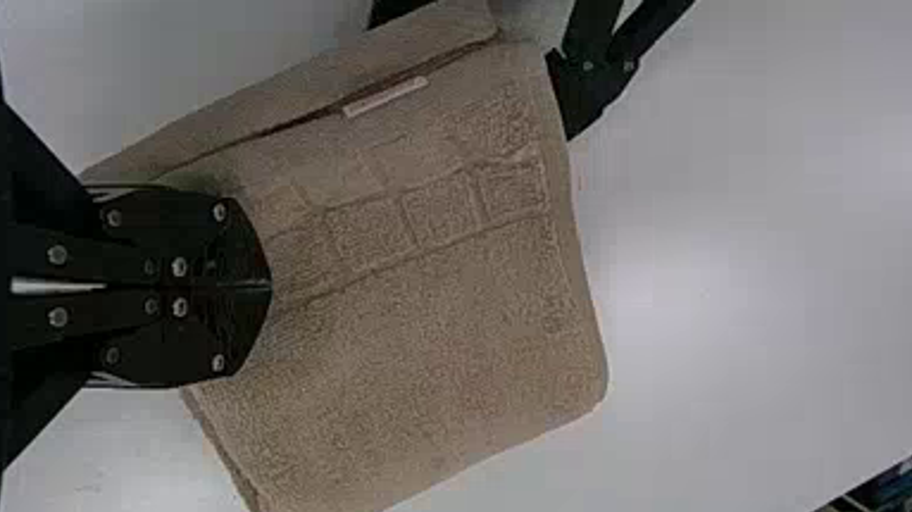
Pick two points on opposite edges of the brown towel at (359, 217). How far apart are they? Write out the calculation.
Real size: about 19.3 cm
Edges: (293, 70), (471, 463)
Size in pixels = sqrt((471 - 293)^2 + (463 - 70)^2) = 431 px
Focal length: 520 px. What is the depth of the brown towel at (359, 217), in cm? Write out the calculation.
Depth = focal length * real size / size in pixels = 520 * 19.3 / 431 = 23.3 cm
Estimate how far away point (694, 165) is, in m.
0.28
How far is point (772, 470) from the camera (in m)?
0.41
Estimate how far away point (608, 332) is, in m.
0.30
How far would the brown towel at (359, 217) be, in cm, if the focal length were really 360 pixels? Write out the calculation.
Depth = focal length * real size / size in pixels = 360 * 19.3 / 431 = 16.1 cm
